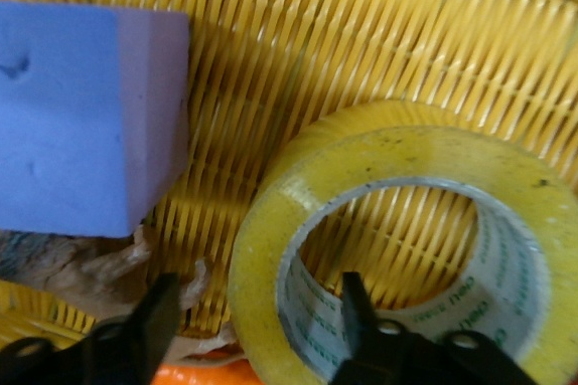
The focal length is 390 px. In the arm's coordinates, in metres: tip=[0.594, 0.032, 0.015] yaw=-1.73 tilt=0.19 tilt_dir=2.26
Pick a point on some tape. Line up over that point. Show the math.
Tape: pixel (529, 289)
Going straight down, the gripper lands at: (260, 286)
Error right in the image ≈ 0.092 m
Error up in the image ≈ 0.023 m
Image right, in the arm's axes = (cos(yaw), sin(yaw)) = (cos(-1.73), sin(-1.73)) = (-0.159, -0.987)
Image up, in the arm's axes = (-sin(yaw), cos(yaw)) = (0.987, -0.159)
Move = error right * image right + error up * image up = 0.092 * (-0.159, -0.987) + 0.023 * (0.987, -0.159) = (0.008, -0.094) m
New position = tip + move = (0.594, 0.032) + (0.008, -0.094) = (0.602, -0.062) m
Length of the move = sqrt(0.008^2 + (-0.094)^2) = 0.094 m
Lined up before moving (within 0.02 m)? 0.094 >= 0.02, so no
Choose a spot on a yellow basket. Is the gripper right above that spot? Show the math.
Yellow basket: pixel (459, 7)
Going straight down, the gripper lands at: (260, 286)
Error right in the image ≈ 0.071 m
Error up in the image ≈ 0.111 m
Image right, in the arm's axes = (cos(yaw), sin(yaw)) = (cos(-1.73), sin(-1.73)) = (-0.159, -0.987)
Image up, in the arm's axes = (-sin(yaw), cos(yaw)) = (0.987, -0.159)
Move = error right * image right + error up * image up = 0.071 * (-0.159, -0.987) + 0.111 * (0.987, -0.159) = (0.098, -0.088) m
New position = tip + move = (0.594, 0.032) + (0.098, -0.088) = (0.692, -0.056) m
Length of the move = sqrt(0.098^2 + (-0.088)^2) = 0.132 m
Lined up (within 0.02 m)? 0.132 >= 0.02, so no
